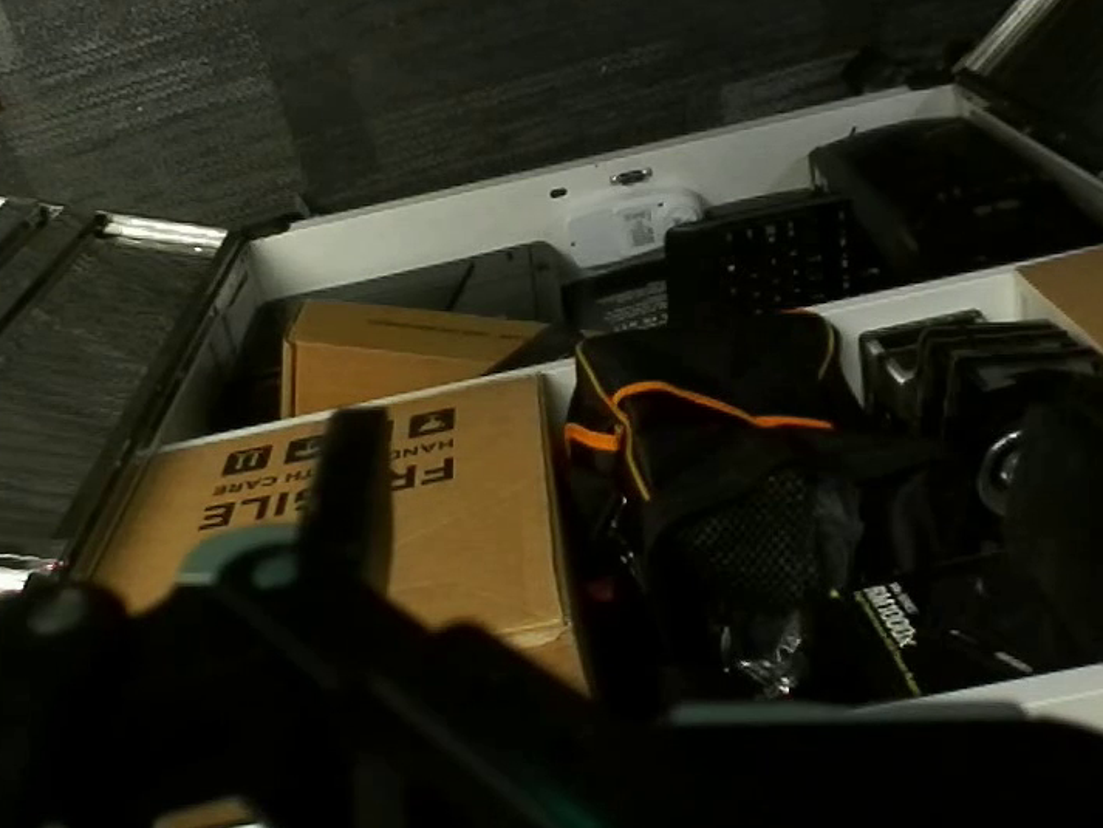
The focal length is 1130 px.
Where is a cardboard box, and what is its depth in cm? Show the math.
Location: (367, 355)
Edge pixels: (284, 363), (502, 319)
Span in pixels = √((502 - 284)² + (363 - 319)²) = 222 px
Real span ≈ 19.8 cm
Depth = focal length · real span / span in pixels = 1130 · 19.8 / 222 = 100.8 cm
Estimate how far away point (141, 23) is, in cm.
126.3
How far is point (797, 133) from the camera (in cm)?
122.3
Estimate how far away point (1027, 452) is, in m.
0.158
